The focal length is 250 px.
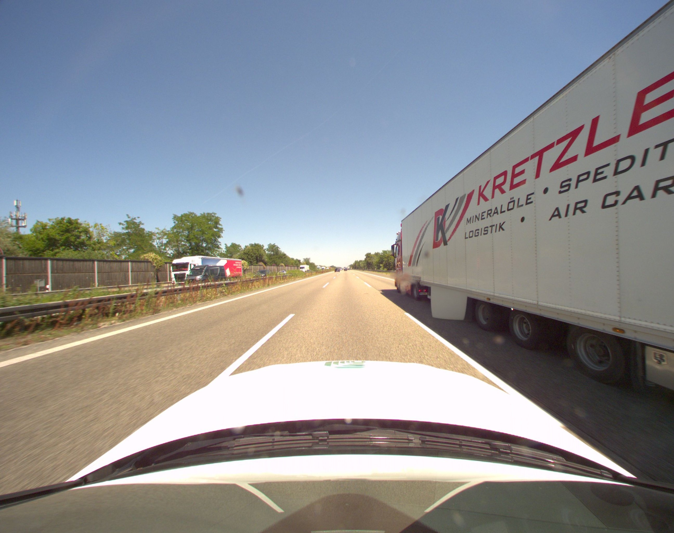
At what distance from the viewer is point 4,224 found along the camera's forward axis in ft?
81.5

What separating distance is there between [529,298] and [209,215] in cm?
6103

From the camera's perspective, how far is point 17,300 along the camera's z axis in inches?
233

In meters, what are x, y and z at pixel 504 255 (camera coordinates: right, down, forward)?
(3.15, -0.18, 4.86)

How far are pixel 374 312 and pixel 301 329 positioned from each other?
2925 mm

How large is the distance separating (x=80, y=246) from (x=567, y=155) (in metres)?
44.2

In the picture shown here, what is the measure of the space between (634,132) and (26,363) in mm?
8963

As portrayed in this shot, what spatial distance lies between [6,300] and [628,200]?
11059mm

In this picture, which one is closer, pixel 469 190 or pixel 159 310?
pixel 469 190

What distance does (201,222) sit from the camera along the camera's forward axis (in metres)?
51.0

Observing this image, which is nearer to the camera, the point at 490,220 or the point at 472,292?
the point at 490,220

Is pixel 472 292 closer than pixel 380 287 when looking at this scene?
Yes

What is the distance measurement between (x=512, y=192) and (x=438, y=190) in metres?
3.75

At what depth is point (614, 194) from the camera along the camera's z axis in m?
2.87

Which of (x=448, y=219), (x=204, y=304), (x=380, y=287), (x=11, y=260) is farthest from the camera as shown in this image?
(x=11, y=260)

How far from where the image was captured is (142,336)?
566cm

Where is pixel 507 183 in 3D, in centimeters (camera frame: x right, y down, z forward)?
(311, -150, 473)

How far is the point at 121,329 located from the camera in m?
6.36

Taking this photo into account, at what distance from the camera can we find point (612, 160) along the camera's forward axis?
2.88 m

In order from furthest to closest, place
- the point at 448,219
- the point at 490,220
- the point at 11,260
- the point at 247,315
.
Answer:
the point at 11,260, the point at 247,315, the point at 448,219, the point at 490,220

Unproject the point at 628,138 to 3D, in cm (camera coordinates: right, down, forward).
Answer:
(308, -135, 271)

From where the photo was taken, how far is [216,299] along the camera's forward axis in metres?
12.8

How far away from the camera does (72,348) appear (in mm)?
4893
